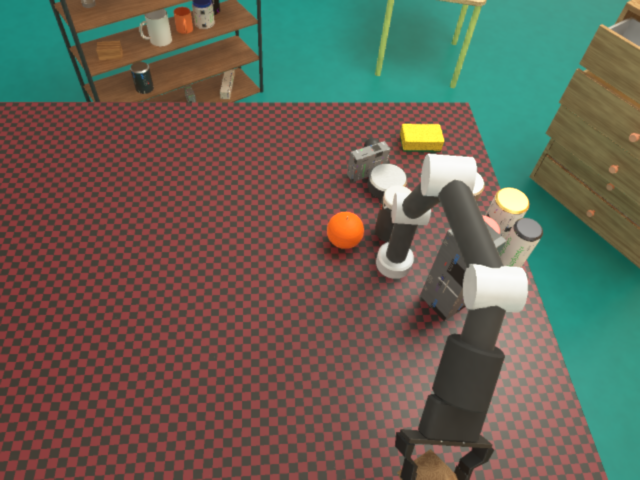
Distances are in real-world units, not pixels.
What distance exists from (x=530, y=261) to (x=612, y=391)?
53.1cm

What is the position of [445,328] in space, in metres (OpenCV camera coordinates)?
(0.234, 0.165, 0.976)

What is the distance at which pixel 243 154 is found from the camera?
1.209m

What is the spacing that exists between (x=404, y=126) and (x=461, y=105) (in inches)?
8.63

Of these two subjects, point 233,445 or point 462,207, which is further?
point 233,445

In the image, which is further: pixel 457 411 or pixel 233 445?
pixel 233 445

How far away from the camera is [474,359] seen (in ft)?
1.952

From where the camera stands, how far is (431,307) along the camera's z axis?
3.275ft

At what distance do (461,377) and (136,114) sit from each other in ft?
3.321

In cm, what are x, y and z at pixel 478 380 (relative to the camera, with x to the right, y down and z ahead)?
(18.1, 16.0, 59.6)

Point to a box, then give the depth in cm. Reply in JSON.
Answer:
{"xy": [367, 160], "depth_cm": 114.2}

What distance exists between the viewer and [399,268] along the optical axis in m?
1.007

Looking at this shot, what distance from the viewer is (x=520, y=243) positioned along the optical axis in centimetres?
96.0

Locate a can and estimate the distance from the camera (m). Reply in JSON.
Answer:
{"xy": [385, 179], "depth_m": 1.143}

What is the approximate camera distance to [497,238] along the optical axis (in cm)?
84.3

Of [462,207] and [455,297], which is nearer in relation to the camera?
[462,207]

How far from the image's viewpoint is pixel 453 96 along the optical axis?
2.583 metres

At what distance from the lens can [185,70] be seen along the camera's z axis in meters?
2.279

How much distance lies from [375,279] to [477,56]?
86.08 inches
